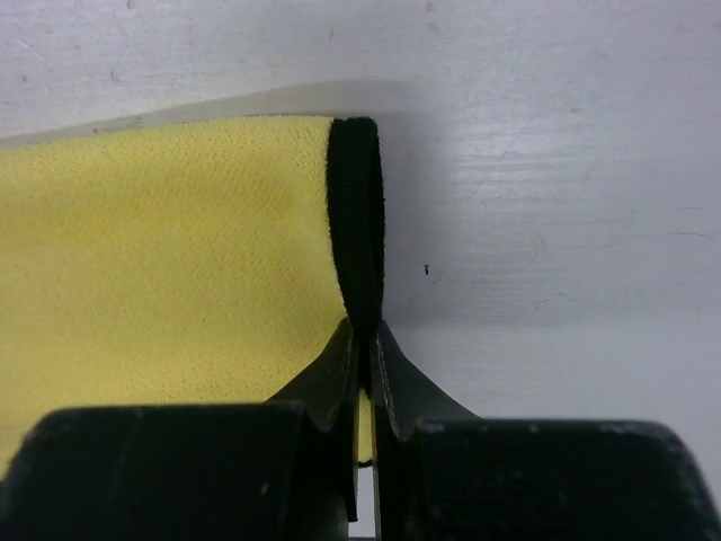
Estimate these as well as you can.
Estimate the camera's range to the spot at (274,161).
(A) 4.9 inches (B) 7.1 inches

A

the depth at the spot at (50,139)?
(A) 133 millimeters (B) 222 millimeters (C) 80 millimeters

A

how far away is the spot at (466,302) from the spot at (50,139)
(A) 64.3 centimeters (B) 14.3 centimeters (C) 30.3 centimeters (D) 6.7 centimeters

B

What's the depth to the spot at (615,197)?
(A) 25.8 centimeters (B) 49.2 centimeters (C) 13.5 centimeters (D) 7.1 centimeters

C

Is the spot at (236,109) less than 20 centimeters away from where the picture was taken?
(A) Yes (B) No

A

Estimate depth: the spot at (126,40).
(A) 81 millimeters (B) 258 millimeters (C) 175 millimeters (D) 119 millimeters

D

